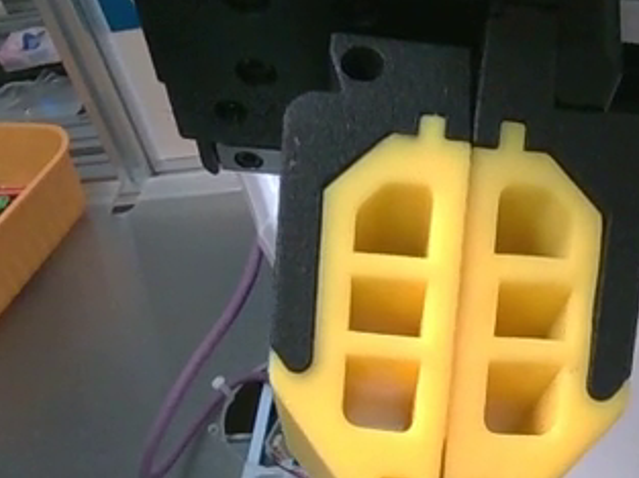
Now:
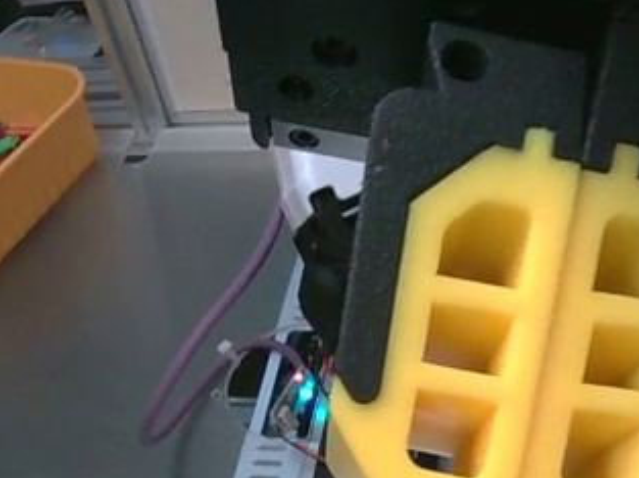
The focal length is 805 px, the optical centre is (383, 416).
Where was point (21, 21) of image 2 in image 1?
[5, 86]
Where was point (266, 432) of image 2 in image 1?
[263, 461]
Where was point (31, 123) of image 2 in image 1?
[20, 183]
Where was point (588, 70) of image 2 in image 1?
moved
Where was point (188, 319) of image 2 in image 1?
[182, 359]
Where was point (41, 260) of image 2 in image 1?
[37, 313]
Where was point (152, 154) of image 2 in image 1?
[138, 202]
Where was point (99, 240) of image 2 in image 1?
[91, 289]
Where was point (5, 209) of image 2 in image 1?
out of view
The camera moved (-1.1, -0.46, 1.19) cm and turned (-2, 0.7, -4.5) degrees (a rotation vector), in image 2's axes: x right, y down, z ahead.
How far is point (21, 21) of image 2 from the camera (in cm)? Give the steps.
In image 1: (5, 86)
Lens distortion: small
Corrected for the turn = (5, 86) rotated by (2, -0.7, 4.5) degrees = (16, 21)
Disparity in x = 16 - 21 = -5 px, too small to triangulate
Depth ≈ 87.8 cm
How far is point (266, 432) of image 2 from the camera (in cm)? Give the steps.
In image 1: (263, 461)
Lens distortion: small
Corrected for the turn = (263, 461) rotated by (2, -0.7, 4.5) degrees = (251, 423)
Disparity in x = 251 - 266 = -15 px
Pixels from centre = 251 - 383 = -132 px
Depth = (focal length * move right - pixels from centre * move ahead) / disparity = (805 * (-1.1) - (-132) * 1.19) / (-15) = (-885.5 - (-157.08)) / (-15) = -728.42 / (-15) = 48.6 cm
